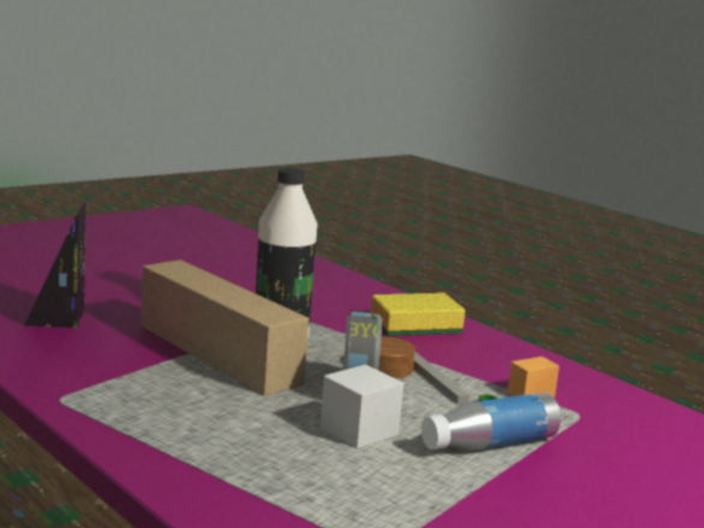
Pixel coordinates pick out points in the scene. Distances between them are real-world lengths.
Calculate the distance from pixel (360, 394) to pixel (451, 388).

6.8 in.

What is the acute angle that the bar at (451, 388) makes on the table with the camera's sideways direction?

66°.

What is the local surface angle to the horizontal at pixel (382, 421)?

90°.

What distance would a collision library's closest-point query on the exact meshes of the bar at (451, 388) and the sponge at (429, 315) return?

1.5 in.

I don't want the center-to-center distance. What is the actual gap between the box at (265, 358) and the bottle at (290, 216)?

1.6 in.

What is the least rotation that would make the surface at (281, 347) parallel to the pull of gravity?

0°.

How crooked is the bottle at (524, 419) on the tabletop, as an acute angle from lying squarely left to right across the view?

27°.

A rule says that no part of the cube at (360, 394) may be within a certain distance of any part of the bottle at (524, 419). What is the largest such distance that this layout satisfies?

1.2 in.

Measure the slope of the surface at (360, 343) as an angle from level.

55°.

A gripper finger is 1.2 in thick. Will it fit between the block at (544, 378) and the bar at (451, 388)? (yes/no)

Yes.

